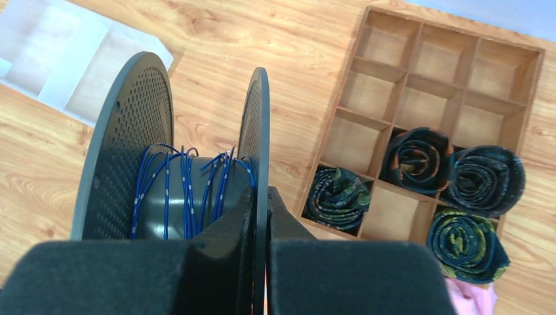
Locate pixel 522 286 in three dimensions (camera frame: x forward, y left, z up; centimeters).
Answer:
(39.6, -35.0, -18.5)

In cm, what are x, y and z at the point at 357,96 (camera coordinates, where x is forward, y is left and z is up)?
(45.8, -13.4, 9.7)

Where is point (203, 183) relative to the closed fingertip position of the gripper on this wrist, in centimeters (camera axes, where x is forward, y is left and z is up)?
(1.2, 3.5, 0.4)

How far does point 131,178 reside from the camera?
136 millimetres

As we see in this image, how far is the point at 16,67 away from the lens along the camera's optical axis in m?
0.524

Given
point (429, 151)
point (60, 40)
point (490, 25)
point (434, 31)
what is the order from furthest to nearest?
point (60, 40)
point (490, 25)
point (434, 31)
point (429, 151)

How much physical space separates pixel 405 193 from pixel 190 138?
1.140ft

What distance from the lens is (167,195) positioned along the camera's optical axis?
15.3 cm

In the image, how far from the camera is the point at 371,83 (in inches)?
18.07

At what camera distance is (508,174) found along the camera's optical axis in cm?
36.7

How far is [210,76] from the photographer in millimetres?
490

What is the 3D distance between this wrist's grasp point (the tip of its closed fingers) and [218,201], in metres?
0.026

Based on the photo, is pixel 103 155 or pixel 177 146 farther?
pixel 177 146

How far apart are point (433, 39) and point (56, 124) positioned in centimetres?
66.0

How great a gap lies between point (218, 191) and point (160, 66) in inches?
3.16

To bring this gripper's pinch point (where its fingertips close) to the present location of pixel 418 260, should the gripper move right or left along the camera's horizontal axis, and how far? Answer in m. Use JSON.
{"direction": "right", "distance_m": 0.022}

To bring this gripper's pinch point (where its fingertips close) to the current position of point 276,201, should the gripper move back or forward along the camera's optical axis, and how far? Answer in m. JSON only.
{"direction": "back", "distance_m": 0.032}

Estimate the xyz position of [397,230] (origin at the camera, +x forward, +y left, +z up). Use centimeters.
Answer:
(42.0, -18.2, -11.2)

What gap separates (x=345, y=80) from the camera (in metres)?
0.419

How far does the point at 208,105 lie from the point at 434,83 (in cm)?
35.8

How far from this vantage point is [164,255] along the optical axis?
1.29 inches

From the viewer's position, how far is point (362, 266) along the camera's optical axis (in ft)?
0.104

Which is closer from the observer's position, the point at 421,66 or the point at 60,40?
the point at 421,66

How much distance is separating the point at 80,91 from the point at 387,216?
566 millimetres

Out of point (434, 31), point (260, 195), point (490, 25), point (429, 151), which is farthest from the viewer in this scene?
point (490, 25)

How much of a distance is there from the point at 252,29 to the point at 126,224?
0.446 meters

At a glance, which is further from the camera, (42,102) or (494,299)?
(42,102)
